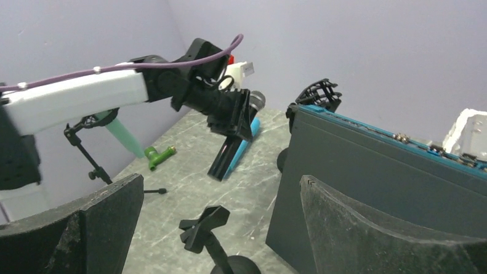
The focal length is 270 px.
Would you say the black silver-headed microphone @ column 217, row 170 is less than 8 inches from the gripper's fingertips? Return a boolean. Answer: False
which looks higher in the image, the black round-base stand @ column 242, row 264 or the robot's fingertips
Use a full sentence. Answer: The robot's fingertips are higher in the image.
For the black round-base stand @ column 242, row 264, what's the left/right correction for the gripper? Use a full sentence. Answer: Seen from the wrist camera, the black round-base stand @ column 242, row 264 is offset from the fingertips by 1.2 inches right.
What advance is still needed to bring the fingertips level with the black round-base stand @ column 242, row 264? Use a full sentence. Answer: The approach-axis offset between the TCP and the black round-base stand @ column 242, row 264 is 3.3 inches.
